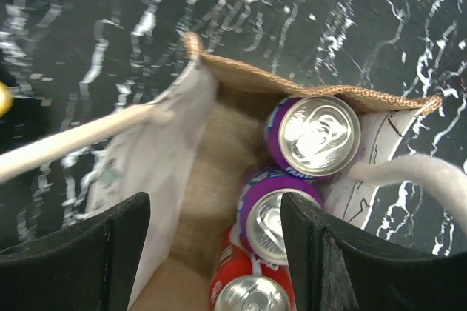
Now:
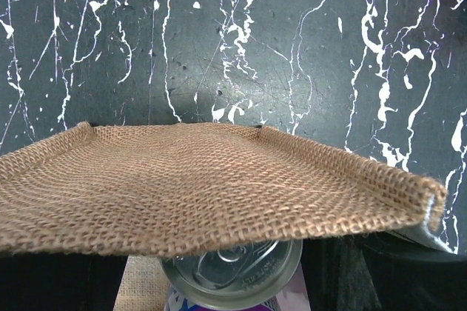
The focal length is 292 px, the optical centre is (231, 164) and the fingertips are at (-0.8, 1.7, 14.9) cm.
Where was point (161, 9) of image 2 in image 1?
[288, 12]
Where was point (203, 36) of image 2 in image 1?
[309, 37]
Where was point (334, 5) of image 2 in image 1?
[403, 43]
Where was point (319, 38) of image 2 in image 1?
[386, 62]
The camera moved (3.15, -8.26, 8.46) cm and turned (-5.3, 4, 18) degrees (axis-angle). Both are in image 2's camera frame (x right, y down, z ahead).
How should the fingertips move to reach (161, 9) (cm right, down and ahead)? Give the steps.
Match in image 1: (288, 12)
Lens distortion: small
Corrected for the turn = (288, 12) rotated by (5.3, -4, -18) degrees = (214, -31)
Parallax in x = 214 - 161 = 53 px
Pixels from centre = 214 - 231 = -17 px
Depth = (focal length * move right - pixels from centre * move ahead) / parallax = (292 * 3.15 - (-17) * 8.46) / 53 = (919.8 - (-143.82)) / 53 = 1063.62 / 53 = 20.1 cm
Right of the camera ≈ -4.8 cm
Down from the camera ≈ -10.9 cm
From the fingertips = (right, down, depth) - fingertips = (-4.8, -10.9, 20.1) - (-0.8, 1.7, 14.9) = (-4.0, -12.6, 5.2) cm
Would closing now pinch that exact spot? no
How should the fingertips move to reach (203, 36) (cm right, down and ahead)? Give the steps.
Match in image 1: (309, 37)
Lens distortion: small
Corrected for the turn = (309, 37) rotated by (5.3, -4, -18) degrees = (242, -10)
Parallax in y = -10 - 36 = -46 px
Pixels from centre = -10 - 164 = -174 px
Depth = (focal length * move down - pixels from centre * move ahead) / parallax = (292 * (-8.26) - (-174) * 8.46) / (-46) = (-2411.92 - (-1472.04)) / (-46) = -939.88 / (-46) = 20.4 cm
Right of the camera = (x - centre x) * depth / focal length = (203 - 231) * 20.4 / 292 = -2.0 cm
Down from the camera = (y - centre y) * depth / focal length = (36 - 164) * 20.4 / 292 = -8.9 cm
From the fingertips = (right, down, depth) - fingertips = (-2.0, -8.9, 20.4) - (-0.8, 1.7, 14.9) = (-1.2, -10.6, 5.5) cm
Would closing now pinch that exact spot? no
